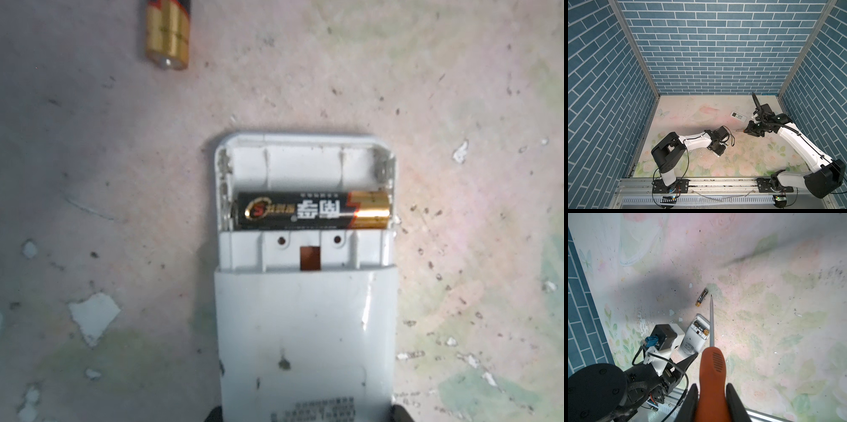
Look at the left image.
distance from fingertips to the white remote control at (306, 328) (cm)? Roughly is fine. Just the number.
3
